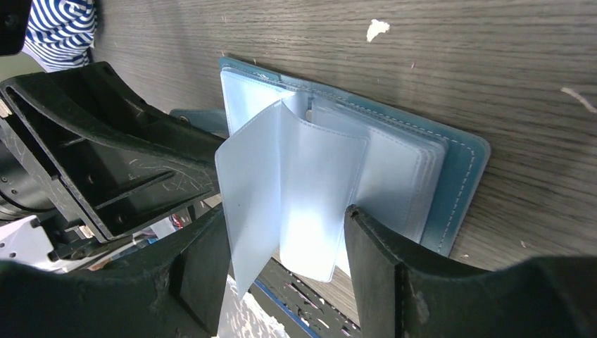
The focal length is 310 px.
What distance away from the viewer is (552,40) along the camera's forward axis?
77 millimetres

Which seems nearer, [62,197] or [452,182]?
[452,182]

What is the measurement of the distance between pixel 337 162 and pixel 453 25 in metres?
0.07

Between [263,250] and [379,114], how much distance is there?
9.2 cm

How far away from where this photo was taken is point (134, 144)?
0.17 meters

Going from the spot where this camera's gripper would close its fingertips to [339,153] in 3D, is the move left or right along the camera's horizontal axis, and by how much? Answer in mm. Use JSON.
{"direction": "right", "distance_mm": 22}

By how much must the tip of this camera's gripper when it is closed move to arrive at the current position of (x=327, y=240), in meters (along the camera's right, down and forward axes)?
(0.021, 0.018, 0.013)

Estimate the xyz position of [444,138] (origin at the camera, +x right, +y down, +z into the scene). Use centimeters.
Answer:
(5.2, -1.2, 10.6)

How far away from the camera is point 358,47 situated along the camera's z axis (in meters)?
0.12

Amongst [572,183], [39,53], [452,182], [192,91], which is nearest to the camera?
[572,183]

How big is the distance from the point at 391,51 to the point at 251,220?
0.303ft

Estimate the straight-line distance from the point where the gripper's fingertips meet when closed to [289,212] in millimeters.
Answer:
17

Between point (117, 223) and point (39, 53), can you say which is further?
point (39, 53)

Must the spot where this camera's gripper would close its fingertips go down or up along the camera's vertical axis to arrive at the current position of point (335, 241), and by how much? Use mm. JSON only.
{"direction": "down", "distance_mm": 19}

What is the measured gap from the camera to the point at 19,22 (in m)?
0.18

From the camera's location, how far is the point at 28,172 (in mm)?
172

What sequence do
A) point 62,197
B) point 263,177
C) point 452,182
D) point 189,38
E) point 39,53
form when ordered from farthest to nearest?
point 39,53, point 189,38, point 62,197, point 263,177, point 452,182

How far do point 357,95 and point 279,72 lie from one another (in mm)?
51

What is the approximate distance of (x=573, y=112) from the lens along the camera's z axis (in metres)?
0.08

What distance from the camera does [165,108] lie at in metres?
0.32

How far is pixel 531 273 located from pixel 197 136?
218 mm

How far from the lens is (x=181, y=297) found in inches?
3.09

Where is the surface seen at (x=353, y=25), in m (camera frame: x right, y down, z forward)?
(0.023, -0.057, 0.118)

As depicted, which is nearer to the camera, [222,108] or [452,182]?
[452,182]

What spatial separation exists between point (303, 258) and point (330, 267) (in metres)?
0.02

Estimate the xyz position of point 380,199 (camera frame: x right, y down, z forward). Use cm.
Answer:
(3.6, 1.1, 12.8)

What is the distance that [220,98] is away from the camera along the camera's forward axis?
223 mm
